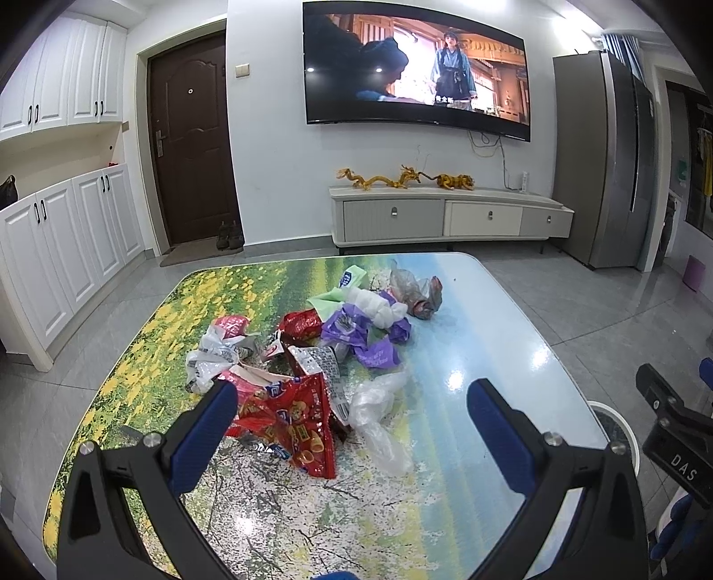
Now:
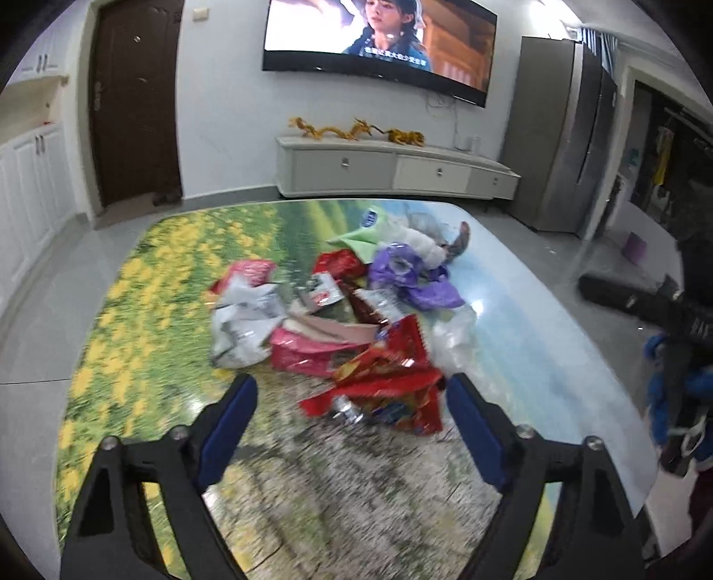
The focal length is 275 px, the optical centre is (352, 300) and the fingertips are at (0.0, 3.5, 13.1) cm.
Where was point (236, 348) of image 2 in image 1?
[197, 380]
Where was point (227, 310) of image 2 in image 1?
[194, 352]
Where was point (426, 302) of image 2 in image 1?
[363, 361]
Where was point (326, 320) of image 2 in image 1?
[260, 369]
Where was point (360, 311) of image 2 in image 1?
[293, 364]
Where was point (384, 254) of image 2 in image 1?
[335, 314]
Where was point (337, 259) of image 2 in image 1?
[305, 318]
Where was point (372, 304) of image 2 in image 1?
[298, 359]
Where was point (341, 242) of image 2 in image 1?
[310, 302]
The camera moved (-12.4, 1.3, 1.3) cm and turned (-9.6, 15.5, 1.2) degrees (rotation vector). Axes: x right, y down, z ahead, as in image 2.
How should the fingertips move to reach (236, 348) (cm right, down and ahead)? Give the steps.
Match in image 1: (197, 380)
Lens distortion: too large to triangulate
Depth by eye: about 17.3 cm
Right of the camera: about -7.9 cm
Down from the camera: about 3.3 cm
From the fingertips = (right, down, depth) - fingertips = (-7.9, 3.3, 17.3) - (0.0, 3.5, 13.1) = (-7.9, -0.2, 4.2) cm
Between the fingers? no
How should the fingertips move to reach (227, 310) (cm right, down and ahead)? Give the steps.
Match in image 1: (194, 352)
Lens distortion: too large to triangulate
Depth by eye: about 17.4 cm
Right of the camera: about -8.5 cm
Down from the camera: about 0.7 cm
From the fingertips = (right, down, depth) - fingertips = (-8.5, 0.7, 17.4) - (0.0, 3.5, 13.1) = (-8.5, -2.8, 4.3) cm
Between the fingers? no
